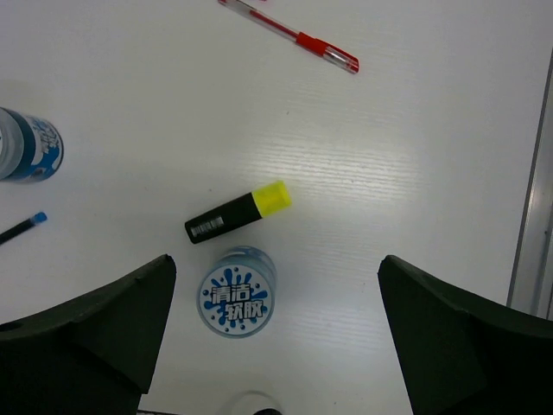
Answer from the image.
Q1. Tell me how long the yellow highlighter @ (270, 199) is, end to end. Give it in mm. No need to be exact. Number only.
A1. 104

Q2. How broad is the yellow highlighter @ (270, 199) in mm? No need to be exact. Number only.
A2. 25

